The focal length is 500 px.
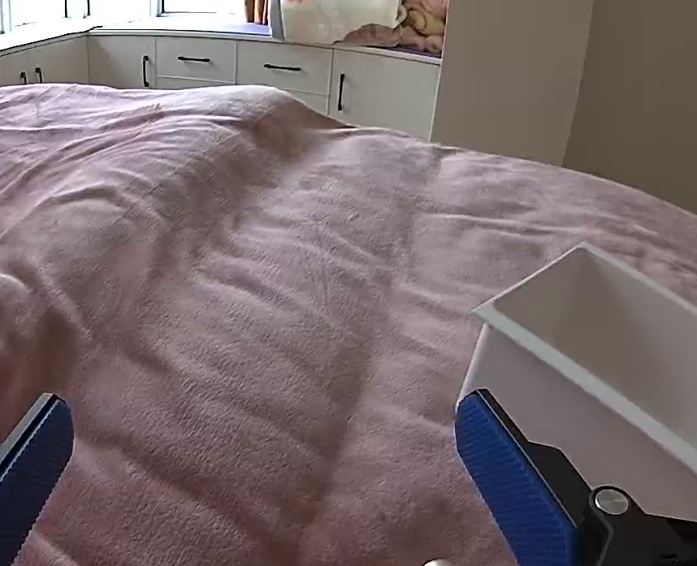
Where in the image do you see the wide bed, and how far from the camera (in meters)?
[134,270], 0.376 meters

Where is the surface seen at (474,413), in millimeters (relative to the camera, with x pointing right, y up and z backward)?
(30, -30, -111)

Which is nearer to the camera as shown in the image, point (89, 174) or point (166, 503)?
point (166, 503)

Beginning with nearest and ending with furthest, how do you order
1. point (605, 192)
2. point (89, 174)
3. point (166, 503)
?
point (166, 503), point (89, 174), point (605, 192)

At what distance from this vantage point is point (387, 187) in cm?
62.3

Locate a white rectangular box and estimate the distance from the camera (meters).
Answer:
(654, 391), 0.370 meters

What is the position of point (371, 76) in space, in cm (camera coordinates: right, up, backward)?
(9.4, 67.8, -156.0)

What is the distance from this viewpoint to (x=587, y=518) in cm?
7.2

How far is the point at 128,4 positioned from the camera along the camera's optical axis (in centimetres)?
219.1

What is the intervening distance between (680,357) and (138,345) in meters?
0.43

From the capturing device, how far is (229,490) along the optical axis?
25.6cm

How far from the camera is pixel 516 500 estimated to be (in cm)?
8.9

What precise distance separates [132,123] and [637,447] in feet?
2.32

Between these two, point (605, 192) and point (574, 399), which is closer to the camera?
point (574, 399)

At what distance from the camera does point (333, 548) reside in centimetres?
25.1

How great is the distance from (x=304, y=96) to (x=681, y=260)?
138.9 centimetres

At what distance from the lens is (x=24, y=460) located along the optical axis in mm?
77

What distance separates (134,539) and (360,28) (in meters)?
1.60

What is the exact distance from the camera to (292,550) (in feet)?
0.80
